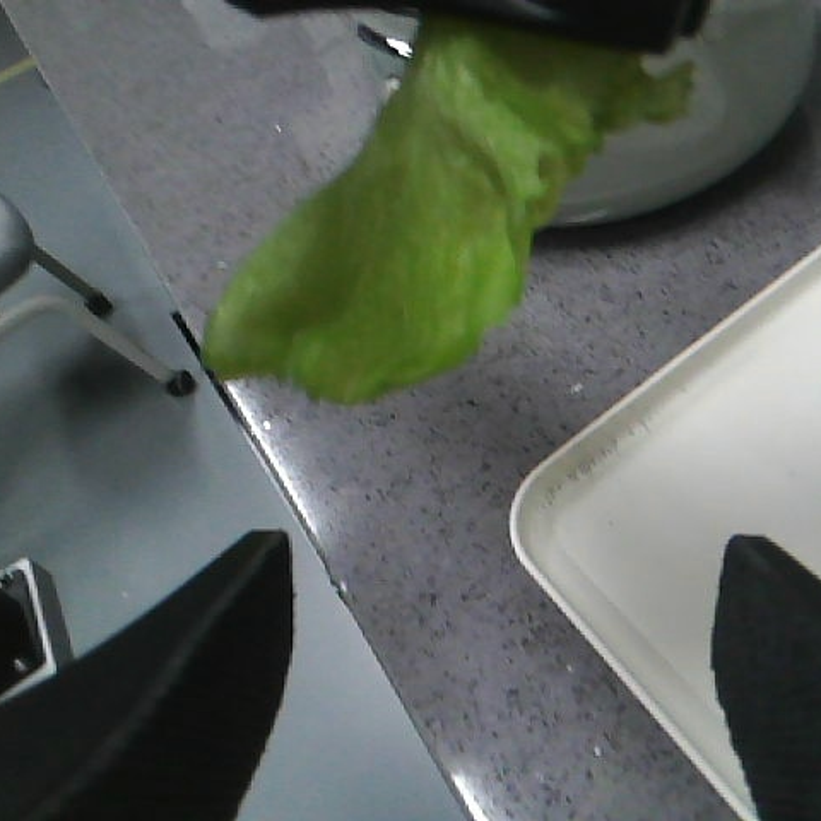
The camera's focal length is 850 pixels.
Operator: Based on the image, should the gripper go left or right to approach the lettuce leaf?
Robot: left
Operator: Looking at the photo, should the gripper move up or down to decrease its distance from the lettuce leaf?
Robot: up
